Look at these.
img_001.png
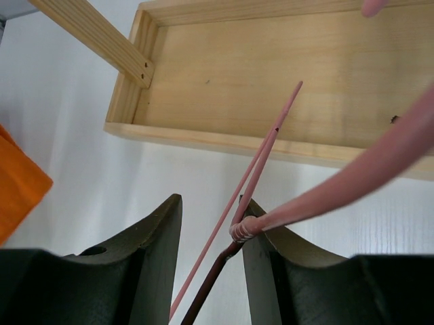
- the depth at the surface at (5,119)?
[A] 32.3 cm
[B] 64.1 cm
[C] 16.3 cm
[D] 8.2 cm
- B
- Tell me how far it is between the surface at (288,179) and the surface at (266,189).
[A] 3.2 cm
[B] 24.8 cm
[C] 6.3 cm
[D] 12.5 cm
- A
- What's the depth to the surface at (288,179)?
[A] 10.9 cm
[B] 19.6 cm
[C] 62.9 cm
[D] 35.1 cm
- D
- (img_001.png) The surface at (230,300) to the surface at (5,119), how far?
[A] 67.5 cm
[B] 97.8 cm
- A
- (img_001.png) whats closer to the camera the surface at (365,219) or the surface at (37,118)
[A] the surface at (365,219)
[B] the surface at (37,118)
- A
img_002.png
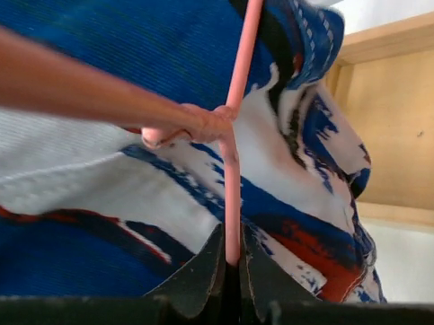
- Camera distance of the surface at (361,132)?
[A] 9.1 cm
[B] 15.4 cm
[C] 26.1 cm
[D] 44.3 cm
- D
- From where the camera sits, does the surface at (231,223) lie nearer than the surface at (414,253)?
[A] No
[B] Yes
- B
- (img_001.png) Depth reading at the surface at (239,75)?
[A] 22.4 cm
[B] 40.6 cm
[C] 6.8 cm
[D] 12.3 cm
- B
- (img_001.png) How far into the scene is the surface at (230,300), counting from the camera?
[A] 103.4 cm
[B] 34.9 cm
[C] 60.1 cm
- B
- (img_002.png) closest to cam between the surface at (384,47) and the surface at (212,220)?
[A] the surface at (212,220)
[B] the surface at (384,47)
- A
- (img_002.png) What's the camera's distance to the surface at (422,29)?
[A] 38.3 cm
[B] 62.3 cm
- A
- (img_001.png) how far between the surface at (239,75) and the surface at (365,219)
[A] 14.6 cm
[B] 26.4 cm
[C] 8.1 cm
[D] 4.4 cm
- B
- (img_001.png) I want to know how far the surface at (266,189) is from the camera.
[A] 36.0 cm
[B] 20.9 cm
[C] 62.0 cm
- A
